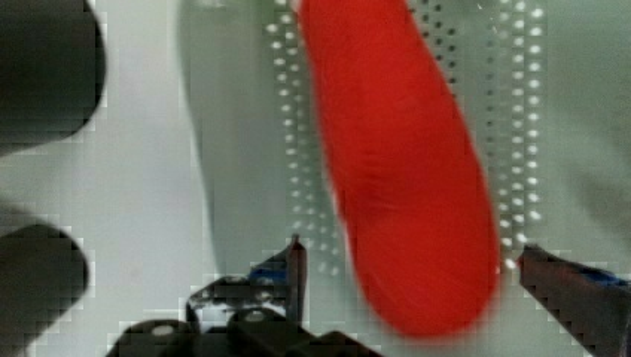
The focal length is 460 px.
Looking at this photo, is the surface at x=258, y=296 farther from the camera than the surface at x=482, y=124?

No.

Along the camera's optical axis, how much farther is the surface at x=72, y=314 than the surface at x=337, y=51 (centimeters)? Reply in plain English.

By about 4.0 cm.

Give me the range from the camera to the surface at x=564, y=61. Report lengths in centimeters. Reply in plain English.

Roughly 21.7 cm.

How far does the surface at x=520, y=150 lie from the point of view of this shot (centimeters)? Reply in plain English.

It's roughly 22.3 cm from the lens.

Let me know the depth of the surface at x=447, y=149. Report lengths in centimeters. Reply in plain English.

20.2 cm from the camera.

